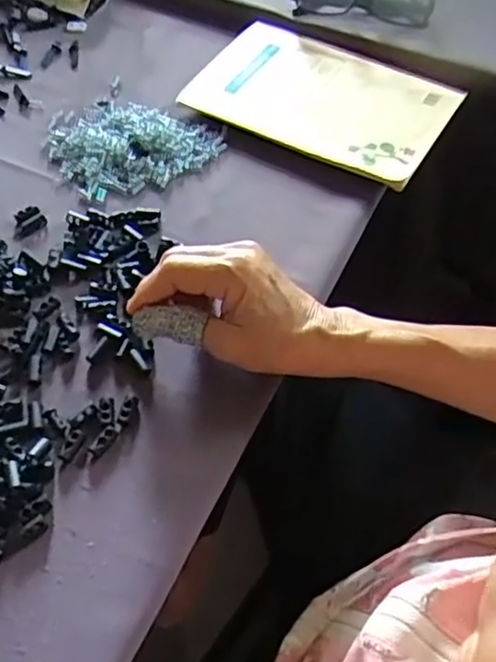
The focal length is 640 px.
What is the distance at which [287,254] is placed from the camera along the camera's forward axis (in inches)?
18.32

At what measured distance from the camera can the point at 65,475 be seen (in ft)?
1.189

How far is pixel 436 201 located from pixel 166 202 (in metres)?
0.311

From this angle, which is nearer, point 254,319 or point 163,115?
point 254,319

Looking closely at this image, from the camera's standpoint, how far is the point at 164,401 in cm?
39.1

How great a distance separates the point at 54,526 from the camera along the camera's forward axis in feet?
1.132

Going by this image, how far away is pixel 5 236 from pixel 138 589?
279mm

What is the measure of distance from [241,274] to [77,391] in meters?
0.132

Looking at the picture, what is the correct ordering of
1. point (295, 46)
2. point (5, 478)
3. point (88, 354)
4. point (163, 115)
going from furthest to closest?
point (295, 46)
point (163, 115)
point (88, 354)
point (5, 478)

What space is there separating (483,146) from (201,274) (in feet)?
1.236

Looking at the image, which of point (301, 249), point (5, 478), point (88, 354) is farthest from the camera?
point (301, 249)

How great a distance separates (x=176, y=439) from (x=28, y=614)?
119 millimetres

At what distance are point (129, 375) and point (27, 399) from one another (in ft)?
0.206

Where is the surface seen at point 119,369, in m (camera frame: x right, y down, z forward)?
(-0.081, 0.024, 0.400)

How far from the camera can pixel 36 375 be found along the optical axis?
39.4 centimetres

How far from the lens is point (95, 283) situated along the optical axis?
0.439m

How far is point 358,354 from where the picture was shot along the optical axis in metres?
0.373

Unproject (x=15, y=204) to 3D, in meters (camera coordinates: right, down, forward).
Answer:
(-0.179, -0.097, 0.489)

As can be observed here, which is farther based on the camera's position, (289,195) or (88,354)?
(289,195)

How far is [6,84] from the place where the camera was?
1.901ft

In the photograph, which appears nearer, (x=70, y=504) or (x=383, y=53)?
(x=70, y=504)

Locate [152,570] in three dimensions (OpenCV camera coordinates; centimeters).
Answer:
(-5.0, 12.4, 32.9)

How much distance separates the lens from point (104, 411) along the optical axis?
37.8cm
